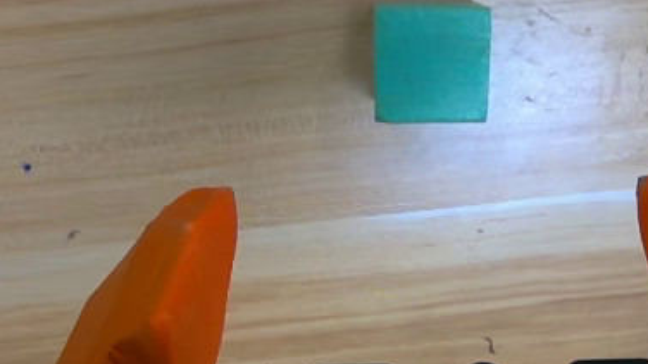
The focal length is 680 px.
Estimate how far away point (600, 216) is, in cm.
29.8
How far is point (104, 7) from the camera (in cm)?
26.5
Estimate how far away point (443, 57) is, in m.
0.234
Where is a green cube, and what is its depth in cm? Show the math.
Pixel: (429, 43)
Opposite edges: (432, 4), (432, 121)
Apparent size = 121 − 4 = 117 px
Actual size ≈ 4.0 cm
Depth = focal length × actual size ÷ apparent size = 680 × 4.0 ÷ 117 = 23.2 cm
